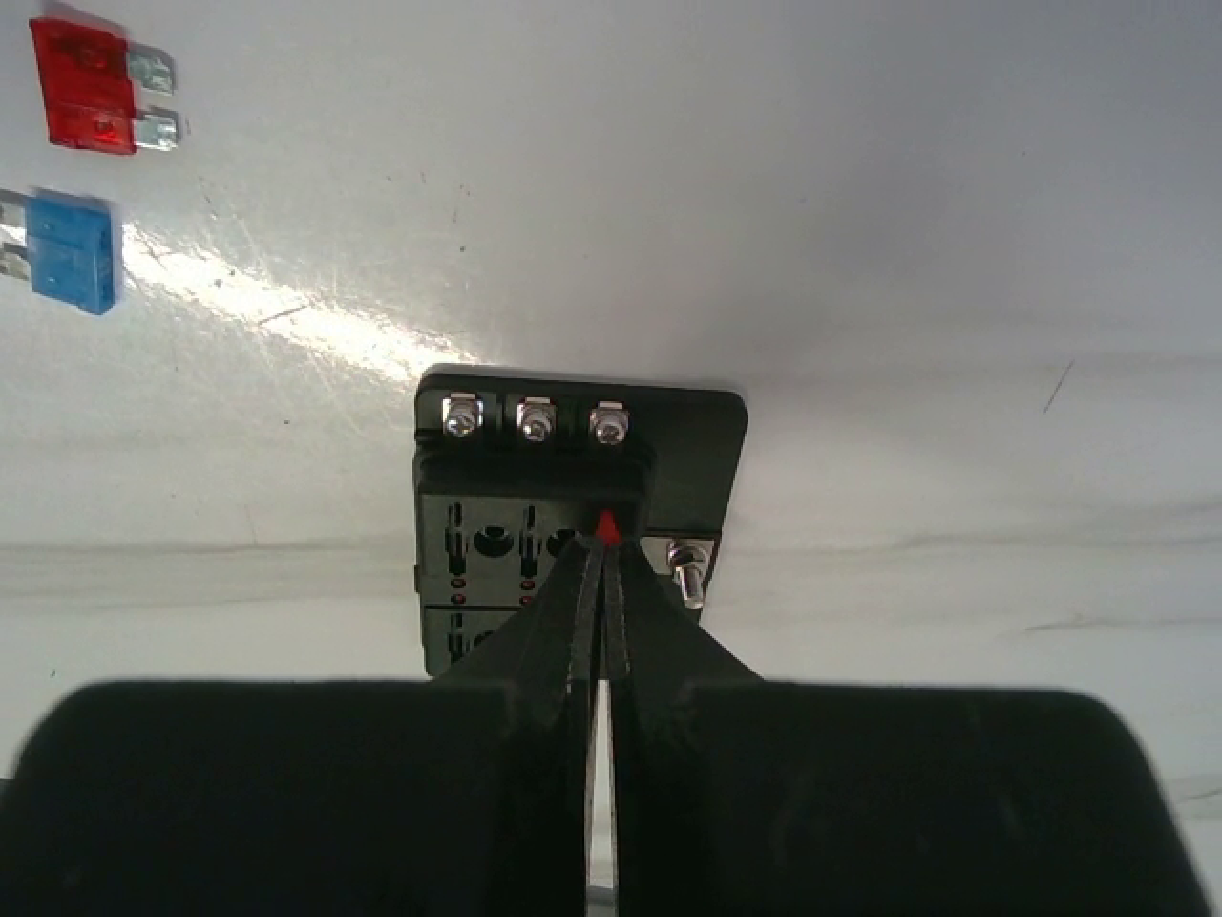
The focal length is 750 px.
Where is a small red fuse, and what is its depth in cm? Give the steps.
Pixel: (90, 71)
Opposite edges: (42, 89), (171, 78)
Size in the image = sqrt((171 - 42)^2 + (89 - 78)^2) = 129 px
Physical size: about 2.0 cm
Depth = focal length * physical size / size in the image = 750 * 2.0 / 129 = 11.6 cm
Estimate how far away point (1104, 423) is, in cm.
17.2
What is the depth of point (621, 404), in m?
0.16
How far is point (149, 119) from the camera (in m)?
0.12
